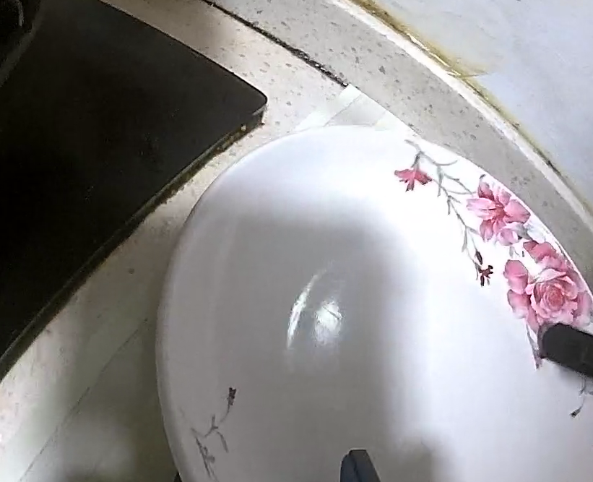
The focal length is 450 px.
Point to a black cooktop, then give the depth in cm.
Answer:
[18,204], 14.5 cm

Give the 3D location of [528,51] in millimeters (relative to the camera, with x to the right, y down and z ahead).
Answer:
(141, -126, 231)

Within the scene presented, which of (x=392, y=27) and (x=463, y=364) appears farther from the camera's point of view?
(x=392, y=27)

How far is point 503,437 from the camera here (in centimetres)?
16.5

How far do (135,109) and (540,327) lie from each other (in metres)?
0.220

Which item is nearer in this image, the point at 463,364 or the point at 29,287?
the point at 29,287

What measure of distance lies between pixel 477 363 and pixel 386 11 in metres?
0.222

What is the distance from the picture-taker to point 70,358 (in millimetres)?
130

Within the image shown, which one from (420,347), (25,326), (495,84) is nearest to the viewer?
(25,326)

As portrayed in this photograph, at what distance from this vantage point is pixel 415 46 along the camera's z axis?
10.32 inches

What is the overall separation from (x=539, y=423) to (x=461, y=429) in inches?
1.64

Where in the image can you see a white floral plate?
(380, 376)

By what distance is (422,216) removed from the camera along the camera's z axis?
19.3 cm

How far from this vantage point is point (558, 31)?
8.31 inches

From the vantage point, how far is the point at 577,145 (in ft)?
0.811

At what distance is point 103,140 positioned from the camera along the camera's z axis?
17.5cm

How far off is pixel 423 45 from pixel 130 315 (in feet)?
0.779

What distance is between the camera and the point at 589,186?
0.257 meters

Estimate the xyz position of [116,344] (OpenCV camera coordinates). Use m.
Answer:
(-0.062, 0.033, 0.139)
